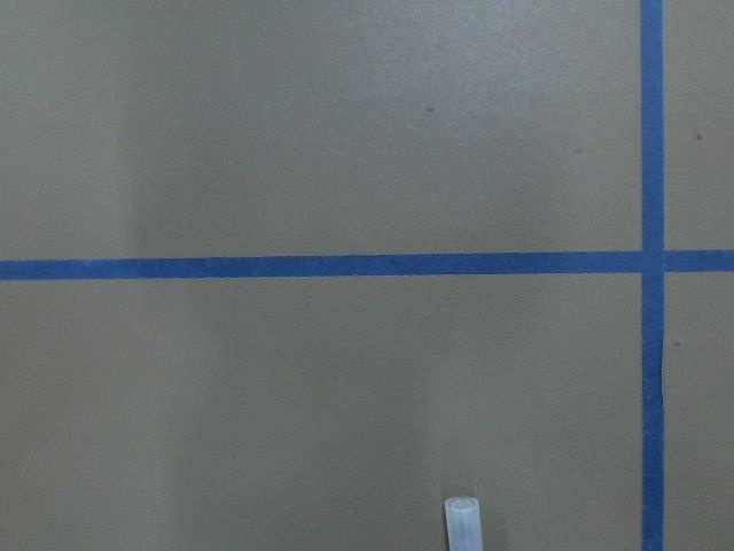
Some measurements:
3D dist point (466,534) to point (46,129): 28.1 cm.
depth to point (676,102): 24.5 cm.
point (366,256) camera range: 25.4 cm.
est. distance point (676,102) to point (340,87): 15.7 cm.
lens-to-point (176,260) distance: 26.0 cm.
